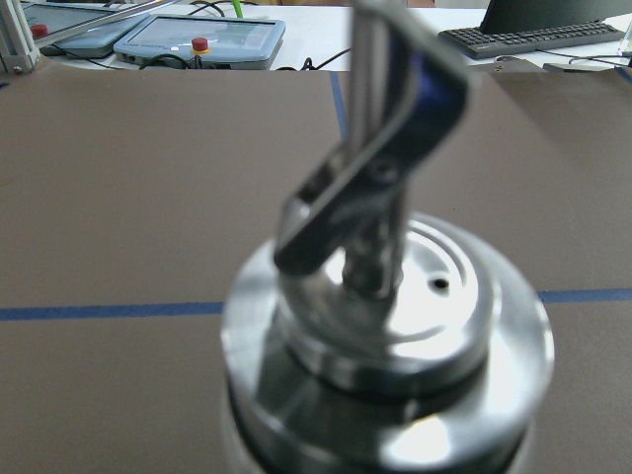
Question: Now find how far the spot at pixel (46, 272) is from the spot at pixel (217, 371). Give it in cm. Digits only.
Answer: 15

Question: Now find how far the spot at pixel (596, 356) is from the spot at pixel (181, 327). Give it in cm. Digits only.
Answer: 26

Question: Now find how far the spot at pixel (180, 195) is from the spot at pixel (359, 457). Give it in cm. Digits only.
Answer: 31

